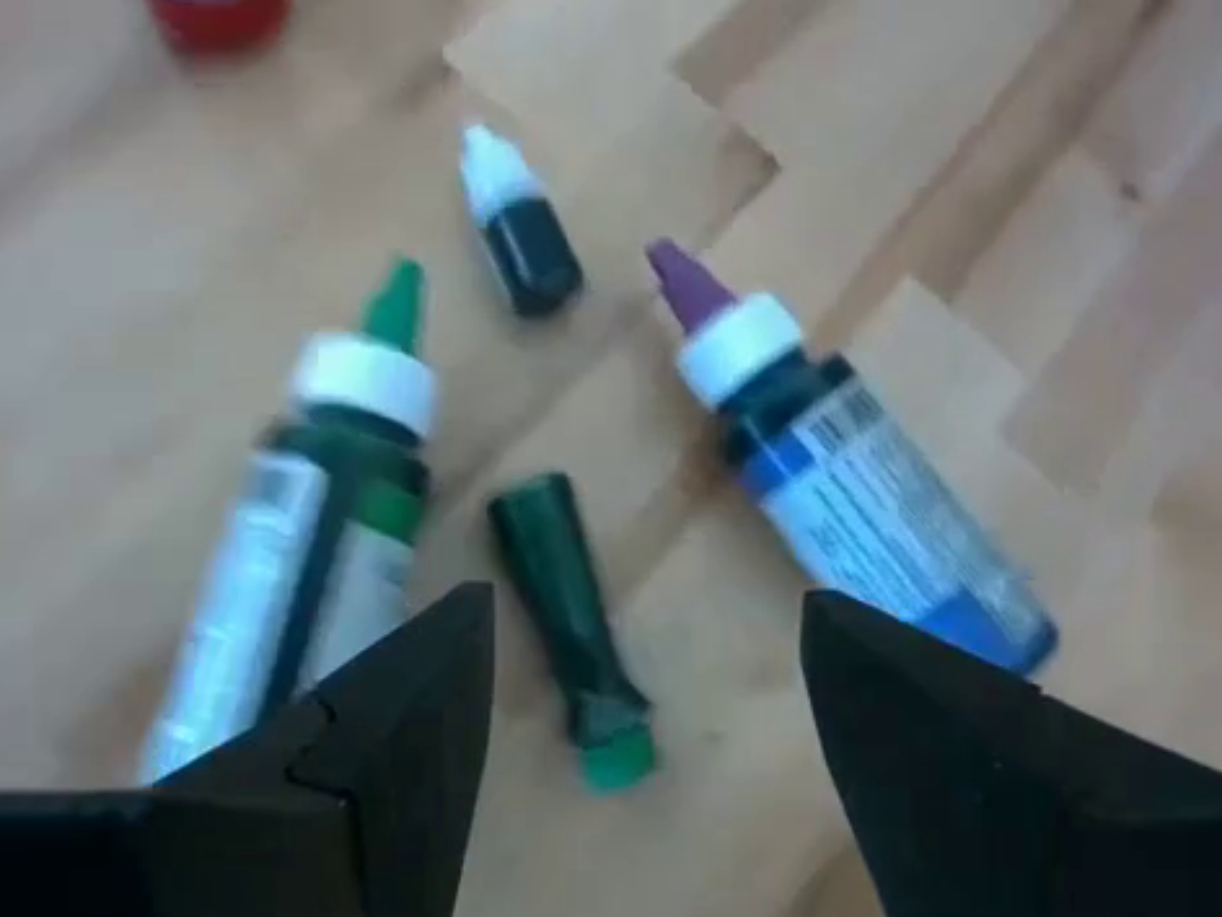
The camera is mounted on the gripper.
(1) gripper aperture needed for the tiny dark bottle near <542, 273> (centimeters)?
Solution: 1.7
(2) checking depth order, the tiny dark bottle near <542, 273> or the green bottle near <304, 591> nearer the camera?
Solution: green bottle
